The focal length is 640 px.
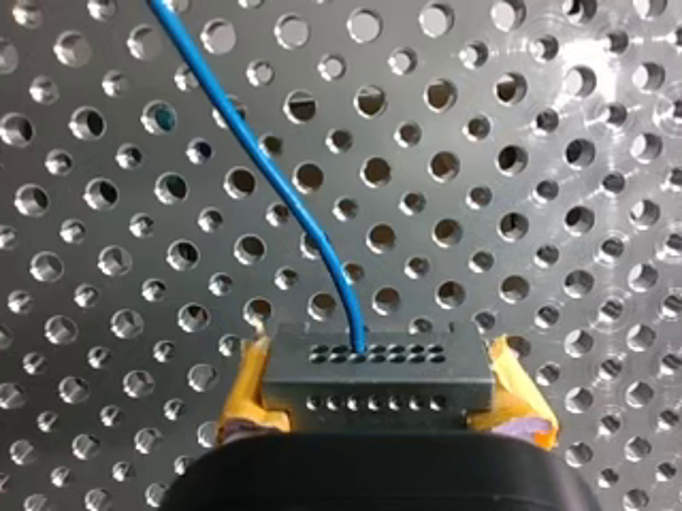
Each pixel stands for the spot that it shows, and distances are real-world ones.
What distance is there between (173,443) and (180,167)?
9.0 centimetres

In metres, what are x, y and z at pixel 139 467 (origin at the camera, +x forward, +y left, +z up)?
(0.213, 0.066, -0.070)

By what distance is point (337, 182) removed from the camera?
0.627 feet

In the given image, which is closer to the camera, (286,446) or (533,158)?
(286,446)

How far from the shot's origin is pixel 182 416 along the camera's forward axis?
209 mm

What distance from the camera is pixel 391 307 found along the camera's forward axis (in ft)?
0.67

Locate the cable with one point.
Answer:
(265,169)

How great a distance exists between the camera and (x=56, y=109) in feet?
0.61

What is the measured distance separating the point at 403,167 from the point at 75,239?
0.330 feet

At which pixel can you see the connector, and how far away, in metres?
(378, 369), 0.115 metres

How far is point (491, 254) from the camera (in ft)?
0.65

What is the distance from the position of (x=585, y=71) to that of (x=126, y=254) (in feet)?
0.48

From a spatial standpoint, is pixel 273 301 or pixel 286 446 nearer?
pixel 286 446

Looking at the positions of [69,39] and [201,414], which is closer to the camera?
[69,39]

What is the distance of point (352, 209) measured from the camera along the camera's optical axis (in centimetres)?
19.8

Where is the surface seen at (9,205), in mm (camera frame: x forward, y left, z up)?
(192, 96, 14)

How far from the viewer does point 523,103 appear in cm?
18.6

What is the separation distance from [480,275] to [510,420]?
9.2 cm

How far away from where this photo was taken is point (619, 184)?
0.634 feet
